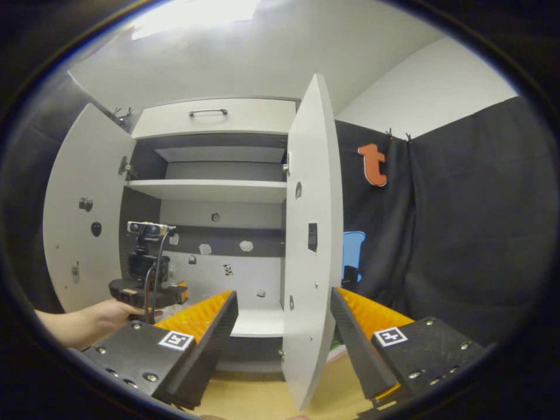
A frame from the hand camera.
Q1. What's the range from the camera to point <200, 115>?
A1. 45.0 cm

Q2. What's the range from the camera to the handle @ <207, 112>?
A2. 45.4 cm

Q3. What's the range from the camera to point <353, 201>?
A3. 88.0 cm

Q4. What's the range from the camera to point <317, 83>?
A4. 22.7 cm

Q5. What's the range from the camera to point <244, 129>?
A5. 46.2 cm

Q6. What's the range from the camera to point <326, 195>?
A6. 20.1 cm

